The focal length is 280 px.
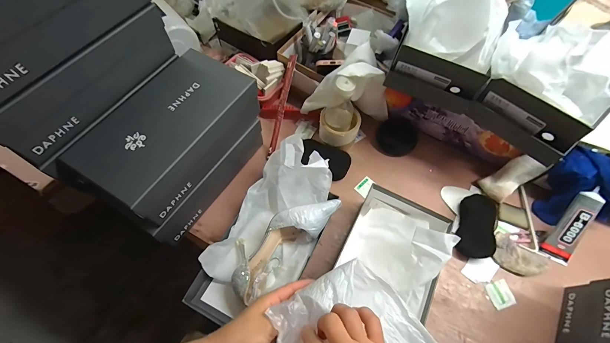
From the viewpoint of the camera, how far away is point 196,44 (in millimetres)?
743

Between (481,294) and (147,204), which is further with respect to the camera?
(481,294)

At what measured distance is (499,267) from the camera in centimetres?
54.8

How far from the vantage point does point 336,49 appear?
0.718m

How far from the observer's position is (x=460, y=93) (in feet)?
1.701

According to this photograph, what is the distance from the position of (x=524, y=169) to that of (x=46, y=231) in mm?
1678

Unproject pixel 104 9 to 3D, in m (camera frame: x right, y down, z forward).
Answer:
(-0.287, -0.233, 0.404)

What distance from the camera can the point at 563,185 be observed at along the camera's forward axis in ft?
1.843

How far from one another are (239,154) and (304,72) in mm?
250

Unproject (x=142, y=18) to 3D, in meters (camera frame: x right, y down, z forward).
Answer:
(-0.261, -0.245, 0.452)

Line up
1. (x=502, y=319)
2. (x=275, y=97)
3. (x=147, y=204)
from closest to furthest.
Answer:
(x=147, y=204)
(x=502, y=319)
(x=275, y=97)

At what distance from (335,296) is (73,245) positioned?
1389 mm

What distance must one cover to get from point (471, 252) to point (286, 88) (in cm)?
51.8

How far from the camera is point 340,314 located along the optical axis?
31.3 cm

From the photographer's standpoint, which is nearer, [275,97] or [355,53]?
[355,53]

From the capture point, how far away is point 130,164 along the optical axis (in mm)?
547

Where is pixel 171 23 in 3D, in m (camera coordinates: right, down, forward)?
(-0.324, -0.360, 0.686)

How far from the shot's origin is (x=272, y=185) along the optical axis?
22.77 inches

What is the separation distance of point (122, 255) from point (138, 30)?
121.9 cm

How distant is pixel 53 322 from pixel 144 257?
1.359 feet

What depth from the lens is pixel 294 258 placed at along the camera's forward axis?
0.533m

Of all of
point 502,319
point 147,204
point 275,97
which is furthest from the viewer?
point 275,97
